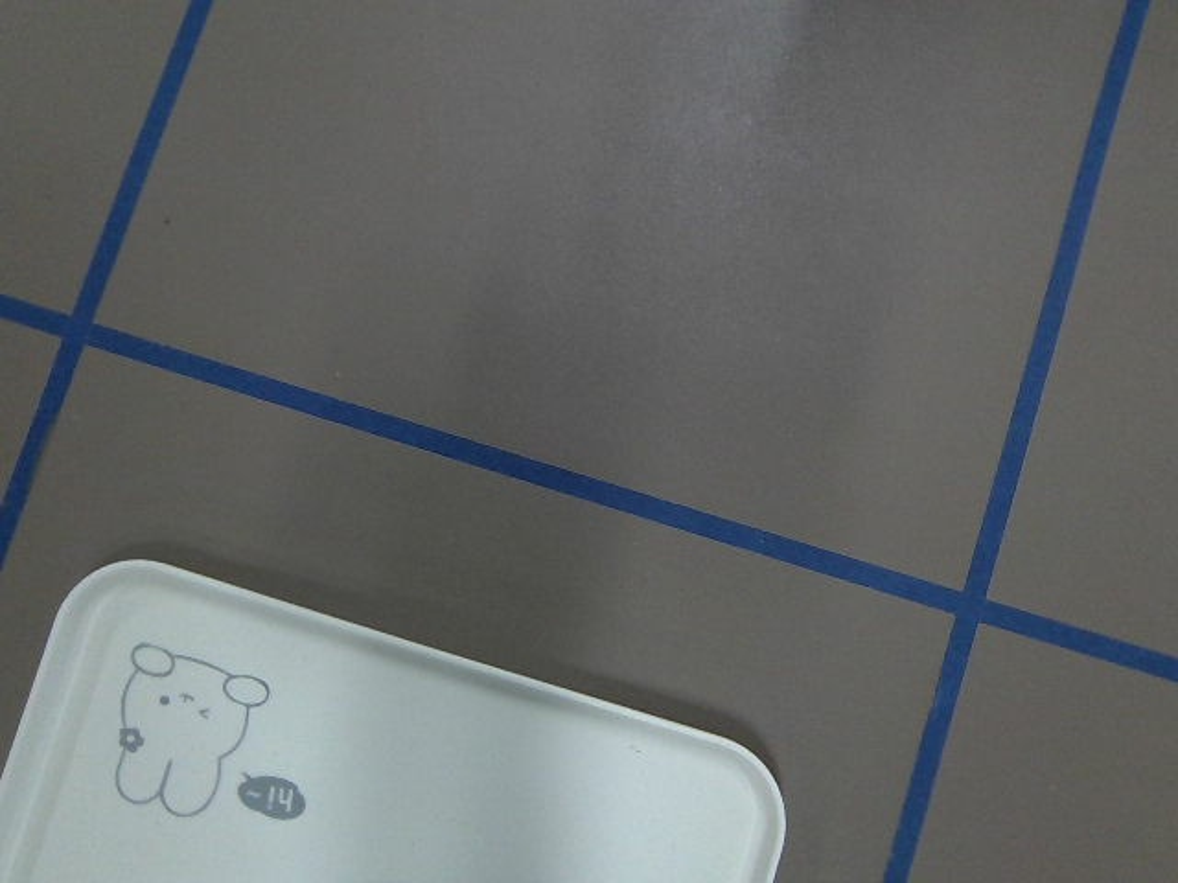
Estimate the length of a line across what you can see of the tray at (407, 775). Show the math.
Real size ≈ 29.4 cm
Opposite edges: (23, 717), (729, 717)
Size in the image = 729 - 23 = 706 px
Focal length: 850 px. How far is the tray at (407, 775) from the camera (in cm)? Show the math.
Depth = focal length · real size / size in the image = 850 · 29.4 / 706 = 35.4 cm
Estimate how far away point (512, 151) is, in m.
0.38
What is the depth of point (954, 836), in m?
0.35
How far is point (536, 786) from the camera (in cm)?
35.3
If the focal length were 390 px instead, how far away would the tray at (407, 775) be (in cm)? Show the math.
Depth = focal length · real size / size in the image = 390 · 29.4 / 706 = 16.2 cm
